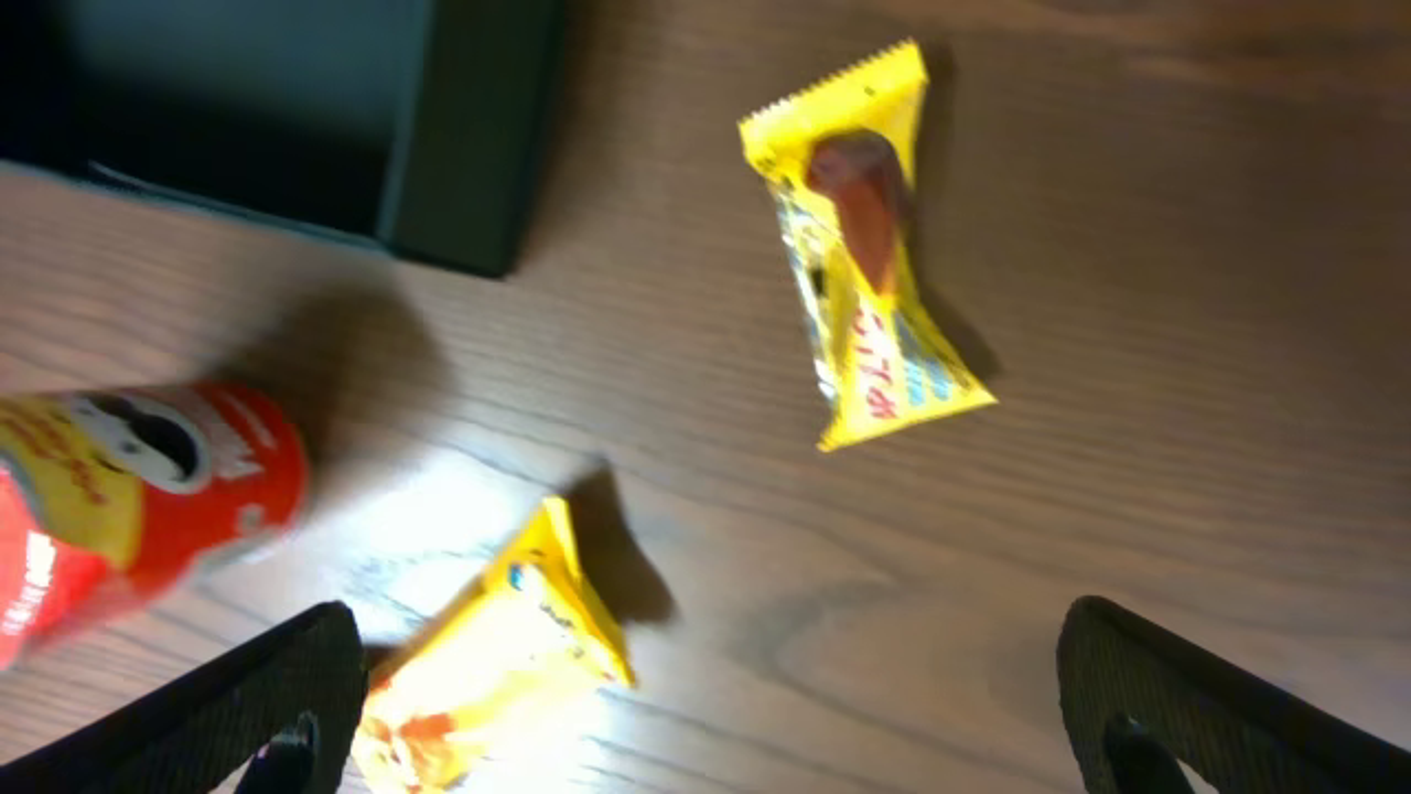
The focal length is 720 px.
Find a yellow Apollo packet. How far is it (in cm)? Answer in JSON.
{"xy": [830, 140], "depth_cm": 20.6}
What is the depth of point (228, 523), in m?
0.217
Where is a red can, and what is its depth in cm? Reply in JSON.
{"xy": [155, 475], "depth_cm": 19.1}
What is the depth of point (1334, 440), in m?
0.228
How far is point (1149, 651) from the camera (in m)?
0.077
